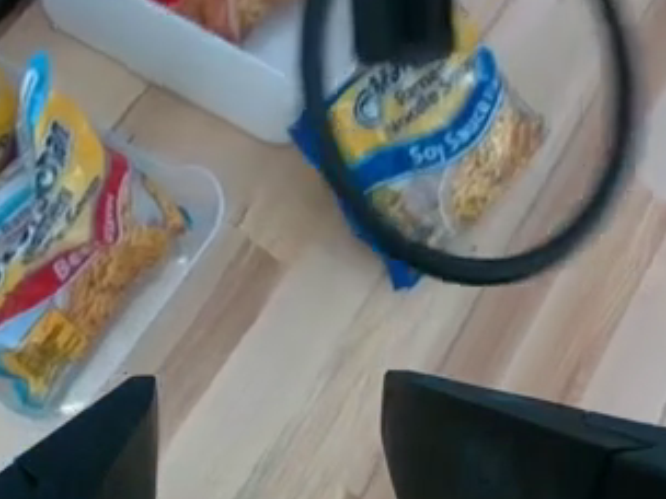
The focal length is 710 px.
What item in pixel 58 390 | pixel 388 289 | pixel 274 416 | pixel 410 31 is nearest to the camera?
pixel 410 31

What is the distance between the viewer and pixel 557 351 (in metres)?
0.431

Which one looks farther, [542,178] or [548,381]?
[542,178]

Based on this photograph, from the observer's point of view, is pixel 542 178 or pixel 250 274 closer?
pixel 250 274

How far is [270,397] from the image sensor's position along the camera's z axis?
379 millimetres

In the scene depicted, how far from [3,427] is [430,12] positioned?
277mm

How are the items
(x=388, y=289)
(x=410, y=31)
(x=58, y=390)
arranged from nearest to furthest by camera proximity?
(x=410, y=31)
(x=58, y=390)
(x=388, y=289)

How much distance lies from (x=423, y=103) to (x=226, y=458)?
21.5 cm

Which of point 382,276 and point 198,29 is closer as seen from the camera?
point 198,29

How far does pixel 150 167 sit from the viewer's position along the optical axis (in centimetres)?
34.4

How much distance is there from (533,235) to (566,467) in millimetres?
394

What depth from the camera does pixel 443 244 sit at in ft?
1.321

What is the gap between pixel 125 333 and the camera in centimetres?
35.9

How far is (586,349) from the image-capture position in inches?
17.17

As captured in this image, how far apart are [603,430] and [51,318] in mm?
278

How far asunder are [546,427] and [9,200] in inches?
10.73

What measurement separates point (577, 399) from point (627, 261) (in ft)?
0.306

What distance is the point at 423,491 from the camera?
9.4 cm

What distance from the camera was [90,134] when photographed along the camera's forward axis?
309 mm

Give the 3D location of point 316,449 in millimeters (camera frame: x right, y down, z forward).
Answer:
(-10, 106, 376)

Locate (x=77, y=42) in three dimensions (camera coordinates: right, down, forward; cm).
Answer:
(-15.2, -12.4, 40.8)

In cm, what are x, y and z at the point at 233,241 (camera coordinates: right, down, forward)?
(-5.7, -0.4, 40.1)

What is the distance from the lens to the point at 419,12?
0.929 feet
